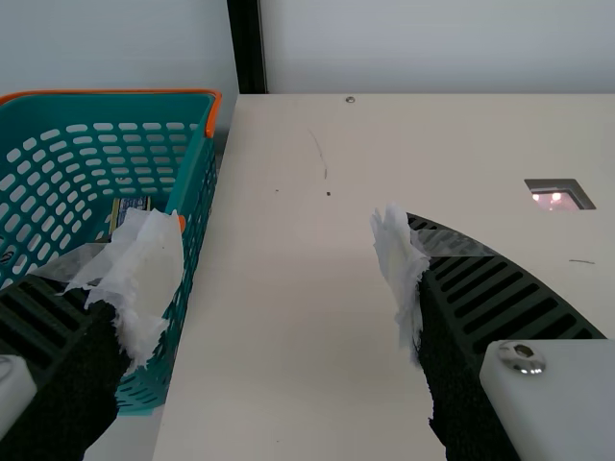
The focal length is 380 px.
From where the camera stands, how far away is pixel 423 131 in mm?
490

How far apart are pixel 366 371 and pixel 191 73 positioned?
1.672 ft

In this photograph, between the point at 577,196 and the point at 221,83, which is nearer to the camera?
the point at 577,196

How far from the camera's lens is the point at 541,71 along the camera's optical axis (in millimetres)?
574

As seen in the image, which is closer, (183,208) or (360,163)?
(183,208)

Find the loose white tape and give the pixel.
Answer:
[155,278]

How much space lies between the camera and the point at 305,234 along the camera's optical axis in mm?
377

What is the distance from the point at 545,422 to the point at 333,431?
0.236 metres

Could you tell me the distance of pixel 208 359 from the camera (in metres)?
0.296

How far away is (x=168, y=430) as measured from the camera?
0.863 ft

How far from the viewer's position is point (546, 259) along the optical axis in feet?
1.168

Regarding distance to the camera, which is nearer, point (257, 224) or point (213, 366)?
point (213, 366)

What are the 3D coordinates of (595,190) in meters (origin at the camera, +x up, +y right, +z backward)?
(0.038, 0.324, -0.418)

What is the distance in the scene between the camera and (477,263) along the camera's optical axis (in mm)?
95

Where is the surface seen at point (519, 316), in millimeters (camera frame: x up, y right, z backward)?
(-20, 45, -80)

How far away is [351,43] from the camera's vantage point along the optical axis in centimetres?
54.9

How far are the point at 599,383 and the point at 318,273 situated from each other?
0.290m

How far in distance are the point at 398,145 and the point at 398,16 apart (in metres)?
0.201
